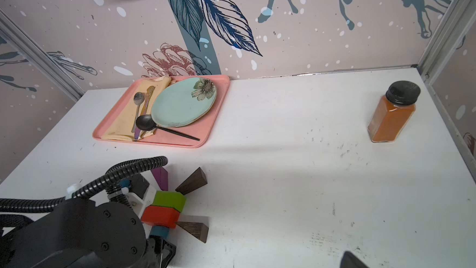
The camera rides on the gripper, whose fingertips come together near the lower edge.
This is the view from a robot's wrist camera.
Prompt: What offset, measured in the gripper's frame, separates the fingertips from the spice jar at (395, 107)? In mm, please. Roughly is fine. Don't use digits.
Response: Right by two hundred thirty-nine millimetres, up by twenty-one millimetres, forward by two hundred forty-two millimetres.

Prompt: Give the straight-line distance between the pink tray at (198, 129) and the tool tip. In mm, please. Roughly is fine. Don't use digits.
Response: Four hundred twenty-six millimetres.

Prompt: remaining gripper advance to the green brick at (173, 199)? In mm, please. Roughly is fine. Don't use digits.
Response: Two hundred nineteen millimetres.

